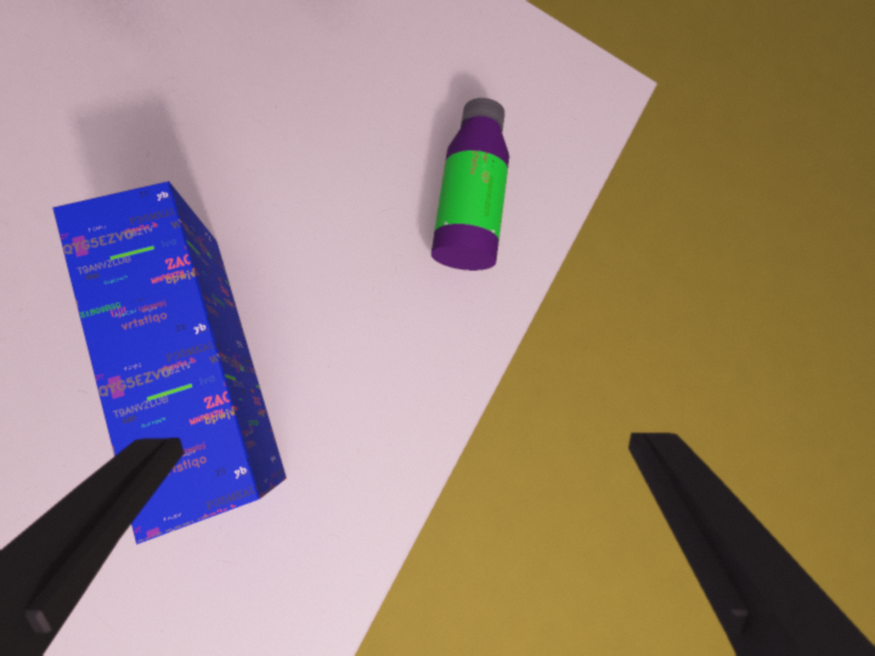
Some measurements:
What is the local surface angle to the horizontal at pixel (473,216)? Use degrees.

2

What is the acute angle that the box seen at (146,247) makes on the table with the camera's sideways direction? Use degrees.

71

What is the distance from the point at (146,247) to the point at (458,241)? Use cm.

16.8

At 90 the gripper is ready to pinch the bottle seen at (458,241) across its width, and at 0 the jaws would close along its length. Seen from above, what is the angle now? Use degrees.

81

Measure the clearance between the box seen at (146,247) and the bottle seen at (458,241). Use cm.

12.9

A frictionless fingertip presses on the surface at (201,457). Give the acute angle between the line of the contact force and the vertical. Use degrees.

0

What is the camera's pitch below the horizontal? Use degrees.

76

